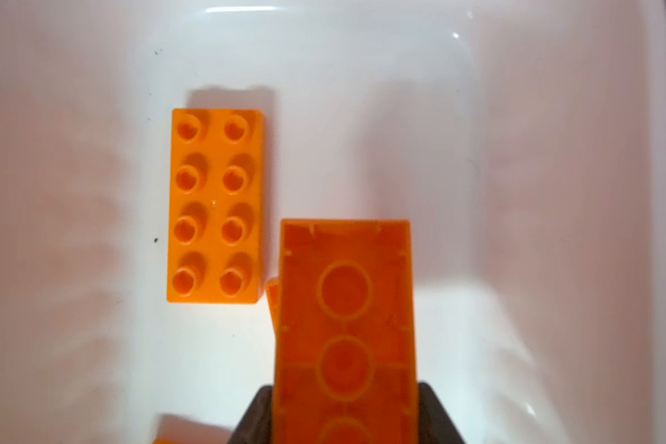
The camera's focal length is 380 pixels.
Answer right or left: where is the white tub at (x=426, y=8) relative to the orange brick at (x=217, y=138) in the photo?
right
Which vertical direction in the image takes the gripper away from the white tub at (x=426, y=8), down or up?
down
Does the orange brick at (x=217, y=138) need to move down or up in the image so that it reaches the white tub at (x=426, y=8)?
up
